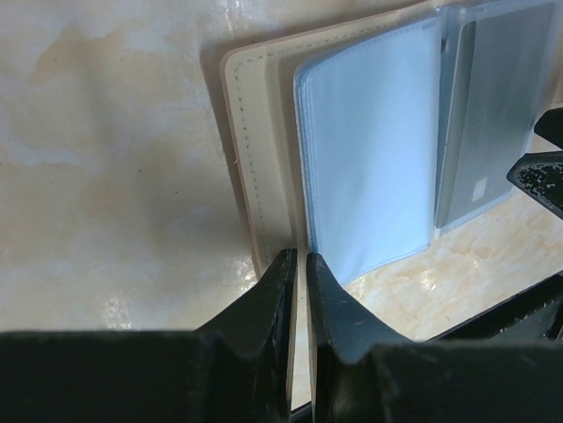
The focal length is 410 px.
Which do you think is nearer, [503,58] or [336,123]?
[336,123]

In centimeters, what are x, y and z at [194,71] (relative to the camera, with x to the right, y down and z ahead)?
(-2.3, -3.7, 11.0)

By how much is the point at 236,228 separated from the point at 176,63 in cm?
5.6

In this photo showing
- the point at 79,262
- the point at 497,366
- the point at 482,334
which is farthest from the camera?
the point at 482,334

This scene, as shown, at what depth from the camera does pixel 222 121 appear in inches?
4.72

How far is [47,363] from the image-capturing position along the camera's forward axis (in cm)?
3.2

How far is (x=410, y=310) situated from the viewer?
8.74 inches

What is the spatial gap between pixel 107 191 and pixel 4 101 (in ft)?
0.104

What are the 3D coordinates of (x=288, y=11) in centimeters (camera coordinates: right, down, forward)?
(0.2, -5.6, 11.4)

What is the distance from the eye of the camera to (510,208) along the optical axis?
0.740 ft

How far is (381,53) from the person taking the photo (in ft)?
0.419

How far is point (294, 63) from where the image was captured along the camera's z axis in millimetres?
119

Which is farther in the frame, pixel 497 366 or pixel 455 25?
pixel 455 25

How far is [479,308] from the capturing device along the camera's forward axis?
266 mm

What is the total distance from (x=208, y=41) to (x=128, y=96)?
25 millimetres

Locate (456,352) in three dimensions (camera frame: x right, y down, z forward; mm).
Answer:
(16, 13, 37)

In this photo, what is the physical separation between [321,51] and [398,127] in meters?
0.042

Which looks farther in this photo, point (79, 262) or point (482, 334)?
point (482, 334)

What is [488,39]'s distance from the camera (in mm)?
147

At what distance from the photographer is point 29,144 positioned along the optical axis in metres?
0.099

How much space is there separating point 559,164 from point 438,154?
44 millimetres

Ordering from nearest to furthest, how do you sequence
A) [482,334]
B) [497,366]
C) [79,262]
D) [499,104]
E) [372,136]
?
[497,366]
[79,262]
[372,136]
[499,104]
[482,334]

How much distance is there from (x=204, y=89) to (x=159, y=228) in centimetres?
4.4
